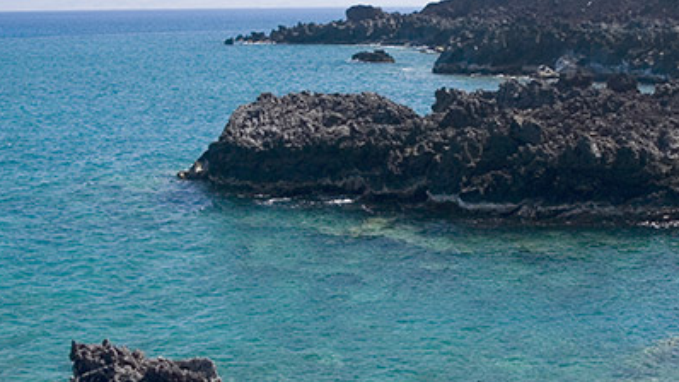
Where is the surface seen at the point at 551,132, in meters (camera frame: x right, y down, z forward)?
(7.77, -2.15, 41.73)

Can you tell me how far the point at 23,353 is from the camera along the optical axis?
25560 millimetres

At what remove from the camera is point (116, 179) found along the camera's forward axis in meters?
49.1

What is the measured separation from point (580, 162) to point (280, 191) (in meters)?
11.7

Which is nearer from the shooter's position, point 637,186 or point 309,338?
point 309,338

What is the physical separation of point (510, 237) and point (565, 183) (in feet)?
12.9

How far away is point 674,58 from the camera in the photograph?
72.1 m

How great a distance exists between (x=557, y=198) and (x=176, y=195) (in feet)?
49.1

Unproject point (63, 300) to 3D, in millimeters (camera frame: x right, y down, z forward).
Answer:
(-7082, 2848, 29908)

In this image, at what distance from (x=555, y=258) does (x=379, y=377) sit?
11.4 meters

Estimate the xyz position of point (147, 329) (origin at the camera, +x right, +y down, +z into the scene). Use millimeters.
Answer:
(-4554, 3317, 27483)

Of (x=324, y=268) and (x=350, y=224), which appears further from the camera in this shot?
(x=350, y=224)

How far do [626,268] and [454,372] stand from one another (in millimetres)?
10070

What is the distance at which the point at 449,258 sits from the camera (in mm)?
33509

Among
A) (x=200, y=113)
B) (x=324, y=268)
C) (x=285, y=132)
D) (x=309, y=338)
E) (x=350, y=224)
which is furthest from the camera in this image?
(x=200, y=113)

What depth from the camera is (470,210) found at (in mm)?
39172

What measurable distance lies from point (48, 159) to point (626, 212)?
29278mm

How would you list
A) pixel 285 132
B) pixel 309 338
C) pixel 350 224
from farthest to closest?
pixel 285 132
pixel 350 224
pixel 309 338

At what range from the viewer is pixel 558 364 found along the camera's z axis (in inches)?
944

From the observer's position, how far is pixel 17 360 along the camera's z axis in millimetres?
25102

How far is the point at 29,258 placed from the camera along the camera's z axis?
34.5 metres

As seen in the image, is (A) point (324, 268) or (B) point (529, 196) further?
(B) point (529, 196)

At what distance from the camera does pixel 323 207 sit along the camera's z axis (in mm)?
41664
